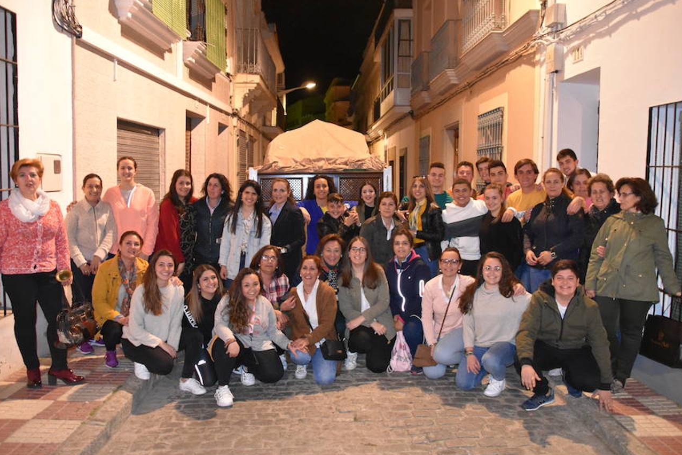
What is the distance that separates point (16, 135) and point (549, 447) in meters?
5.16

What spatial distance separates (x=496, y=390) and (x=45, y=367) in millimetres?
4031

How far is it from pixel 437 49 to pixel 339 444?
11.1m

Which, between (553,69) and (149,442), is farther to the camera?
(553,69)

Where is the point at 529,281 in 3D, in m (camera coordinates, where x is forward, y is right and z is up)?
(6.21, 1.89, -0.54)

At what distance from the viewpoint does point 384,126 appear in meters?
24.6

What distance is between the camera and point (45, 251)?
16.5ft

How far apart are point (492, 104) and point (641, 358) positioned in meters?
6.04

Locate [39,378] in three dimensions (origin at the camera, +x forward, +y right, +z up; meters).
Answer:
(5.06, -2.46, -1.23)

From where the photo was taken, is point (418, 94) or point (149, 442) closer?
point (149, 442)

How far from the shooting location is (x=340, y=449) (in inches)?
169

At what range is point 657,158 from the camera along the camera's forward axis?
18.5 ft

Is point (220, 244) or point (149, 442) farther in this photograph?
point (220, 244)

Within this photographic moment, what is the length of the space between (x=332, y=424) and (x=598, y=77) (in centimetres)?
516

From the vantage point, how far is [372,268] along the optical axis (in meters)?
6.09

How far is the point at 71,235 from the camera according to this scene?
19.6ft

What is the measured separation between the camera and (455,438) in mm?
4488

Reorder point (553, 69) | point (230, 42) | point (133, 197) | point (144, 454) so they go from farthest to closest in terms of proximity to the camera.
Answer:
point (230, 42)
point (553, 69)
point (133, 197)
point (144, 454)

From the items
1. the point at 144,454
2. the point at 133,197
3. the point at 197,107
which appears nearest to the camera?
the point at 144,454

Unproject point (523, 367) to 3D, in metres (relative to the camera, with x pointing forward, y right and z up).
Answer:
(4.80, 1.41, -1.08)

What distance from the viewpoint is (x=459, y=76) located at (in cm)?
1239

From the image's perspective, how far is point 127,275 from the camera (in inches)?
229

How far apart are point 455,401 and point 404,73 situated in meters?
14.4
